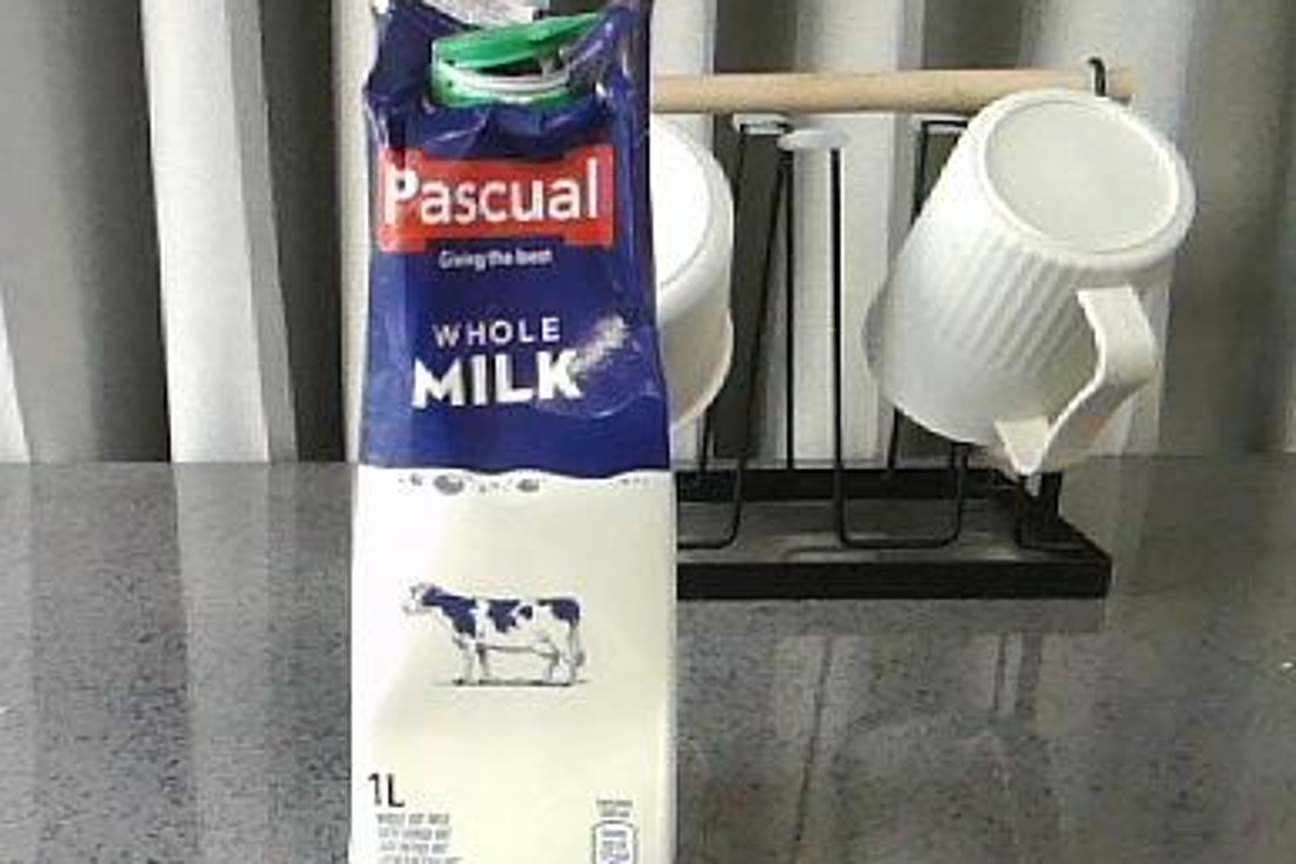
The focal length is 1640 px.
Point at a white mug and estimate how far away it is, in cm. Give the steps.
Pixel: (1009, 339)
Endpoints: (921, 215), (1149, 329)
Size in the image = sqrt((1149 - 921)^2 + (329 - 215)^2) = 255 px
Actual size: about 8.2 cm
Distance from the camera = focal length * actual size / size in the image = 1640 * 8.2 / 255 = 52.7 cm
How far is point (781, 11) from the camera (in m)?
0.70
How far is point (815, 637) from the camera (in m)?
0.55
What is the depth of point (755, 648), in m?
0.54
